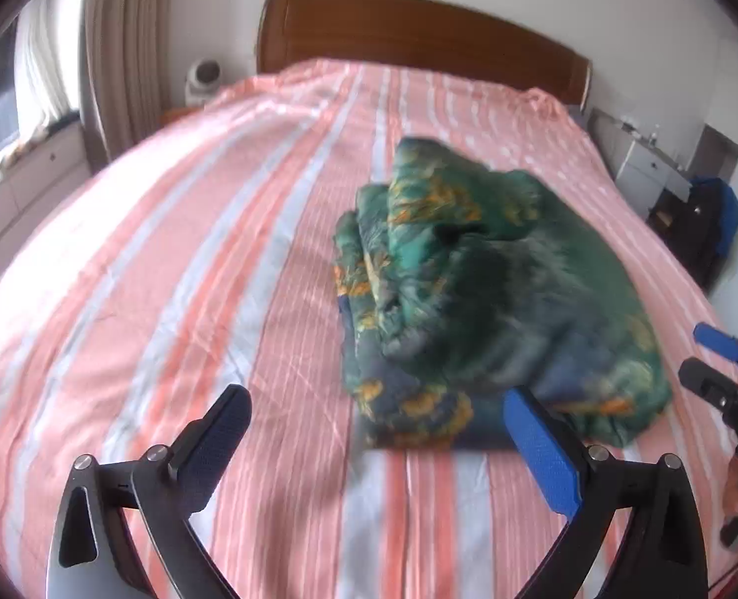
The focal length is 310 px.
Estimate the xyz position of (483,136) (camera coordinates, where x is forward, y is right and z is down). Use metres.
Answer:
(0.781, 0.341, -0.489)

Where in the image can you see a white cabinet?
(645,166)

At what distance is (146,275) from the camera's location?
234 mm

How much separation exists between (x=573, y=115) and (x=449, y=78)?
3.024ft

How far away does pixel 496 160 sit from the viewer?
2.020 ft

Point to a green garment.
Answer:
[502,280]

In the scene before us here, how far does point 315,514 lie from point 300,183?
378 mm

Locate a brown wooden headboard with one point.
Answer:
[417,27]

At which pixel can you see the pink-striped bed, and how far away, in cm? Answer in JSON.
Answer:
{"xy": [180, 270], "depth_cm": 24.5}

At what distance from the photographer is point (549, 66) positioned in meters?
1.10

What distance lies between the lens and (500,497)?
0.16 metres

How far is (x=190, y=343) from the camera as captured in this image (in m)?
0.21

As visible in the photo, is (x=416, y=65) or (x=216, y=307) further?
(x=416, y=65)

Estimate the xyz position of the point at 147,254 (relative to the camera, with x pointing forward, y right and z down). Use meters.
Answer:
(0.252, -0.228, -0.047)

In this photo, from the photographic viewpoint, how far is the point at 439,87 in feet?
3.59

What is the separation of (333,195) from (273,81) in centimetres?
129.0

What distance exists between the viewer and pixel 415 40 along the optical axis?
1123 mm

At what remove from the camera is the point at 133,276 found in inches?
9.10

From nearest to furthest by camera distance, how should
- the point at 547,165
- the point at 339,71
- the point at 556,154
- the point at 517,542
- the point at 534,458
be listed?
the point at 534,458 → the point at 517,542 → the point at 547,165 → the point at 556,154 → the point at 339,71

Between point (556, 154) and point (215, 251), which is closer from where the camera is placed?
point (215, 251)

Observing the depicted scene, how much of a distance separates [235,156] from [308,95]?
662mm
